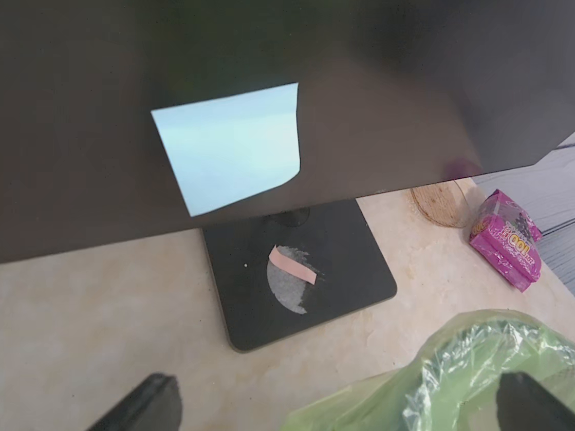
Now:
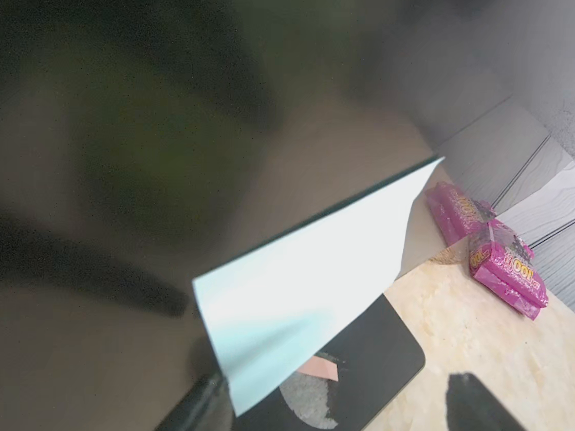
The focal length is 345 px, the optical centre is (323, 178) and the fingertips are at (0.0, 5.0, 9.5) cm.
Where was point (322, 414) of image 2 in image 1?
[296, 302]
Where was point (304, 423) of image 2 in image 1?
[281, 304]
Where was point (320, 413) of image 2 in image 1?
[294, 301]
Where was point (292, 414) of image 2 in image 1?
[273, 296]
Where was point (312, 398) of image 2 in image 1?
[291, 290]
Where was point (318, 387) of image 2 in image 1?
[298, 285]
